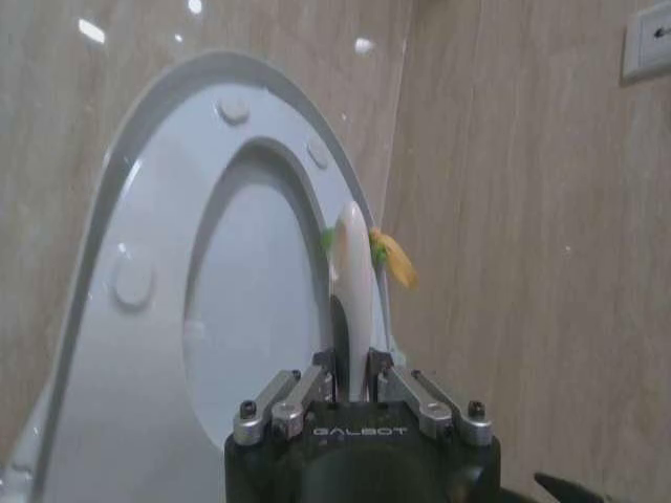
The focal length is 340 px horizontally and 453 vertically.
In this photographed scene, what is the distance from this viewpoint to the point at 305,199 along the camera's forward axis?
51.1 cm

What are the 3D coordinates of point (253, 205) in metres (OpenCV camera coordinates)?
(-0.121, -0.052, 0.484)

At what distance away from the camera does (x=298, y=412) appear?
13.4cm

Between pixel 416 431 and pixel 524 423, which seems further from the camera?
pixel 524 423

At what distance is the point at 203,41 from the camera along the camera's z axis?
70.3 cm

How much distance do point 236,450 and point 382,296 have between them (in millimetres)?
410

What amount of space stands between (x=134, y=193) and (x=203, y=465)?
0.220m

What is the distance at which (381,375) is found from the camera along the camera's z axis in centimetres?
17.7

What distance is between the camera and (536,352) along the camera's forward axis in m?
0.627

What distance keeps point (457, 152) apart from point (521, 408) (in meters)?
0.459

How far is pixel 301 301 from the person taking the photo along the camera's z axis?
50.8 centimetres

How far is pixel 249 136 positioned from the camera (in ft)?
1.474

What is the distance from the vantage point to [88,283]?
29.8 cm

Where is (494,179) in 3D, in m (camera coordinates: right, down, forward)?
(0.346, -0.124, 0.751)

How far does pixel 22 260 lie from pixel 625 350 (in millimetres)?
950

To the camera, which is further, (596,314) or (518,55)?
(518,55)

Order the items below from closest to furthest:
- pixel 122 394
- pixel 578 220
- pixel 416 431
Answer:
pixel 416 431, pixel 122 394, pixel 578 220

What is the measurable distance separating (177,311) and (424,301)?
63.3 cm

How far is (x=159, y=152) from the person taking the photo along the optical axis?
36.9cm

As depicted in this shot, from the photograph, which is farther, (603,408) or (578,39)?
(578,39)

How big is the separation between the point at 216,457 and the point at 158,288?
5.73 inches

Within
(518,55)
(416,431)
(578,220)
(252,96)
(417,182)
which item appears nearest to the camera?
(416,431)

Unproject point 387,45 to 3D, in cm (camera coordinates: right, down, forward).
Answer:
(14.6, -46.5, 100.7)
